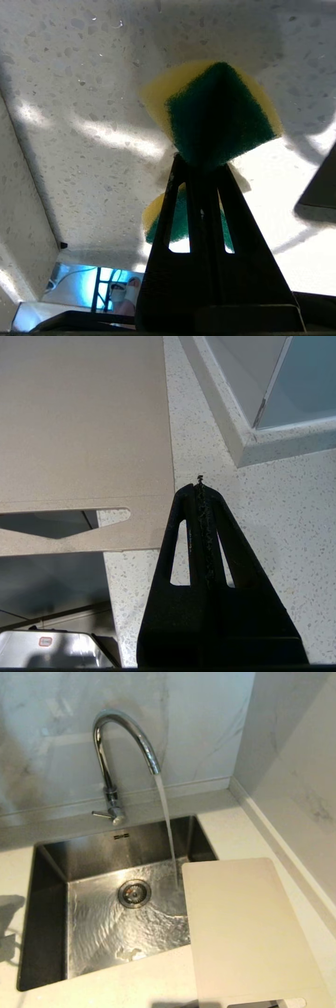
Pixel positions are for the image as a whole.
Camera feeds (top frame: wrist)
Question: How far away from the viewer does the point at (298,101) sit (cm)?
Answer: That's 12.6 cm.

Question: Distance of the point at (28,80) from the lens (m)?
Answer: Somewhere near 0.132 m.

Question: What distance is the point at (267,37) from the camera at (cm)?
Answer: Roughly 10.9 cm.

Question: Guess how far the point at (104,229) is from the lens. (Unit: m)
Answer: Somewhere near 0.214 m.

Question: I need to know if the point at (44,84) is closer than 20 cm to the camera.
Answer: Yes

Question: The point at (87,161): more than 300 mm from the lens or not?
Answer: No

